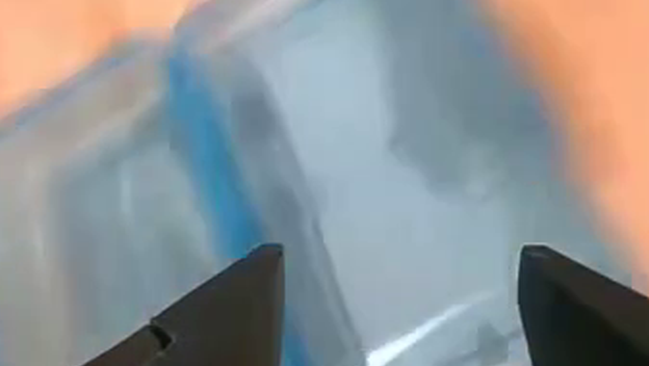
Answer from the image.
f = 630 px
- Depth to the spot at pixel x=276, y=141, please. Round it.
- Approximately 29 cm.
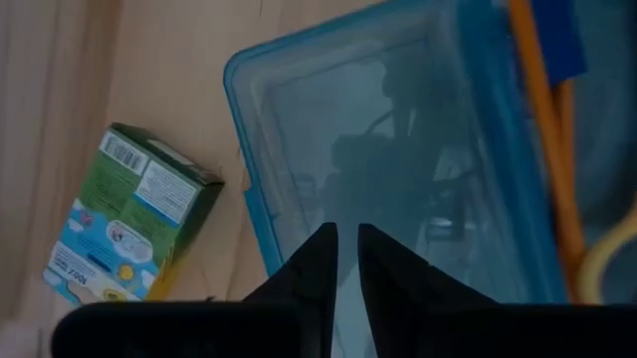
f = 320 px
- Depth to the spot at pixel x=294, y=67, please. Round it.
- Approximately 19 cm.
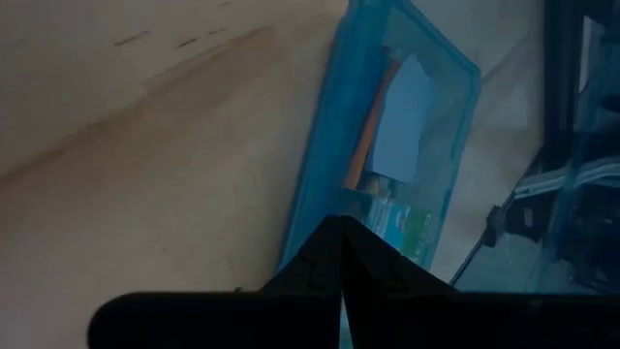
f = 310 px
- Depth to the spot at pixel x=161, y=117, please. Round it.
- Approximately 14 cm.
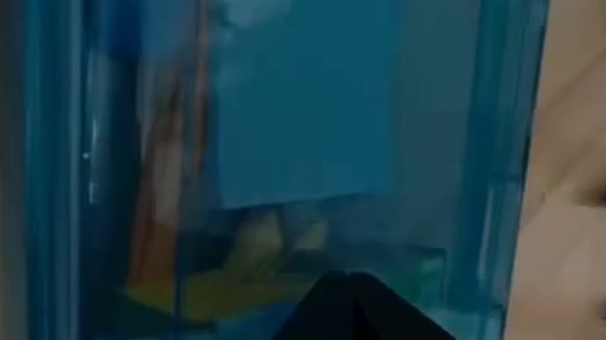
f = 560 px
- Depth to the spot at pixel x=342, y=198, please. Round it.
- Approximately 17 cm.
